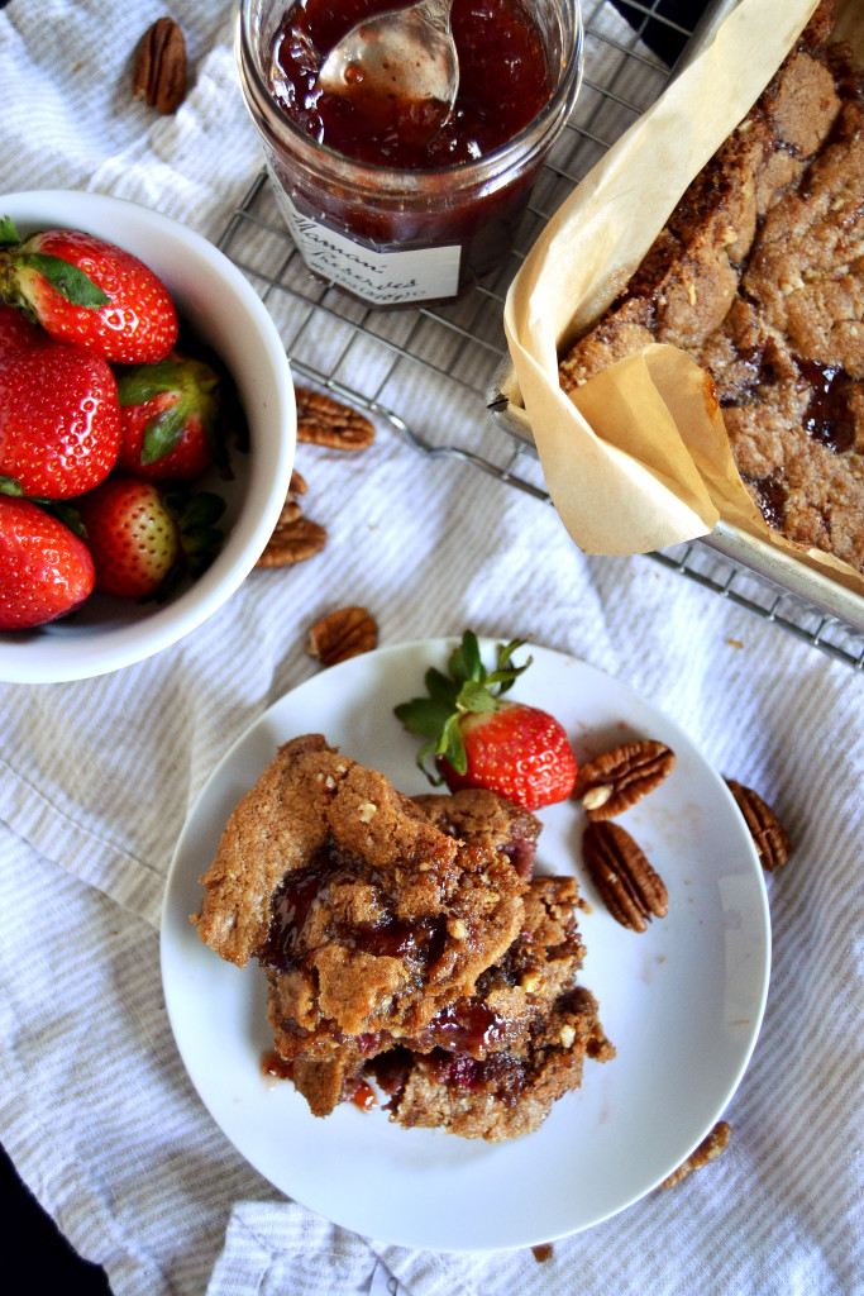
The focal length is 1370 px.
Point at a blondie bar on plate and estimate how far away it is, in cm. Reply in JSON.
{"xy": [402, 946], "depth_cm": 37.7}
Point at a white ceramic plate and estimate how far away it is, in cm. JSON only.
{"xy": [629, 972], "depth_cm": 43.4}
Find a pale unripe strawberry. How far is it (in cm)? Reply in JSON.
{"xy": [128, 537], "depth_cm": 36.9}
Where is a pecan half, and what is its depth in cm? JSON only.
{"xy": [624, 875], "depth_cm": 42.8}
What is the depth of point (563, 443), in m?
0.36
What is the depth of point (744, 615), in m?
0.45
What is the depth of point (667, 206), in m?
0.39
